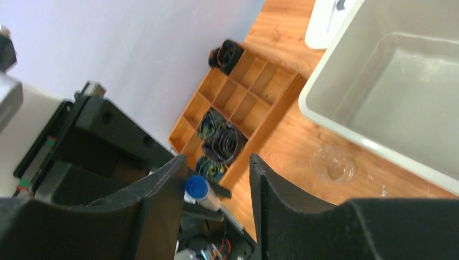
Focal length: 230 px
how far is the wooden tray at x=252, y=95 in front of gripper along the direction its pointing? 33.2 centimeters.
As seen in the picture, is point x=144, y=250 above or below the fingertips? Below.
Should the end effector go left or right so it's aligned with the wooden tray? Right.
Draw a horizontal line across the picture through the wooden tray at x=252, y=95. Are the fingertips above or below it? Below.
